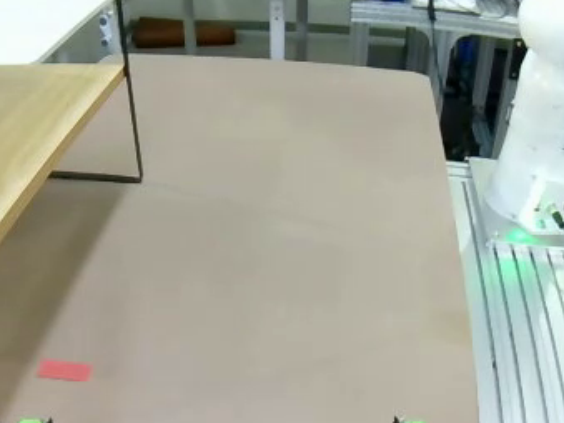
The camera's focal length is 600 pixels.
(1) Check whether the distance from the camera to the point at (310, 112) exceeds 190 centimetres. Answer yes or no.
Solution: No.
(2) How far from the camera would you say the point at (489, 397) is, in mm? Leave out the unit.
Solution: 679
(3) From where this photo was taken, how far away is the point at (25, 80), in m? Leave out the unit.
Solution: 0.63
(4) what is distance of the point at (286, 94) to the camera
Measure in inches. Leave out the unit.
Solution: 38
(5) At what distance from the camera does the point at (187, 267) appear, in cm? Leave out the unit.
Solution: 63
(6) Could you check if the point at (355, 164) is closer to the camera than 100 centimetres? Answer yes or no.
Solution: Yes.
